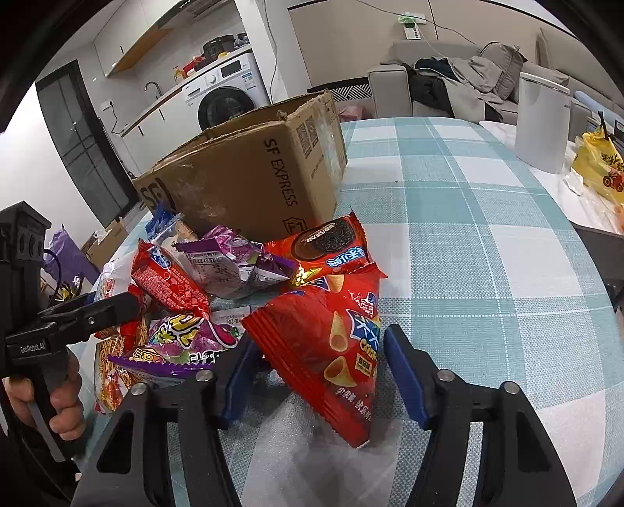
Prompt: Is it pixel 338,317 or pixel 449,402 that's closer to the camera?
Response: Pixel 449,402

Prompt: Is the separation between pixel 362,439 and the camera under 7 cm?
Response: Nope

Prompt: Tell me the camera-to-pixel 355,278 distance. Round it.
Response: 15 cm

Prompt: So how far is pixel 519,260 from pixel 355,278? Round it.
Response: 14 cm

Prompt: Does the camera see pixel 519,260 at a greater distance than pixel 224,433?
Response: Yep

